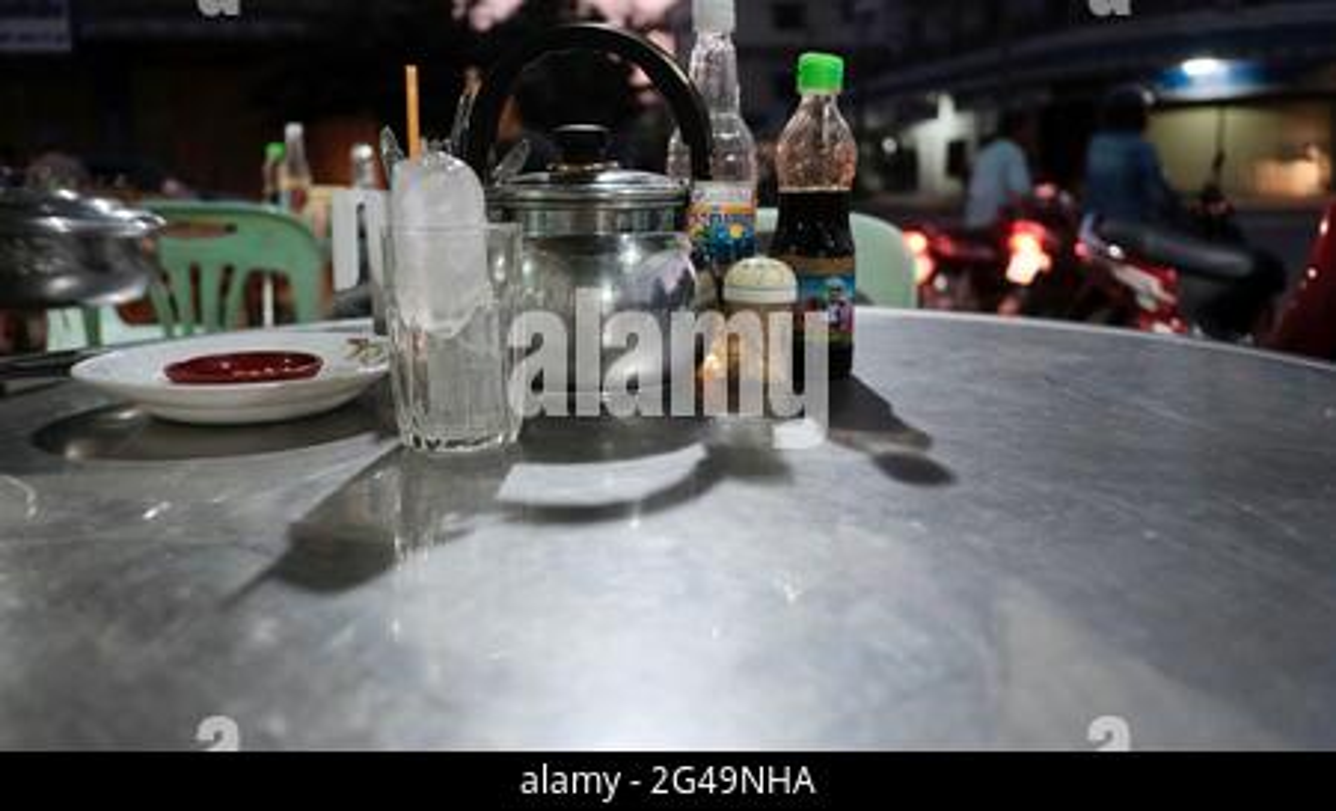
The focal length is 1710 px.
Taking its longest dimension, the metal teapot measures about 216 millimetres.
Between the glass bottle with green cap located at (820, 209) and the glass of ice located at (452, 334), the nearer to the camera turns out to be the glass of ice.
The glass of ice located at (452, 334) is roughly 66 millimetres across.
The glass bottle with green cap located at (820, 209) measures 45 millimetres across.
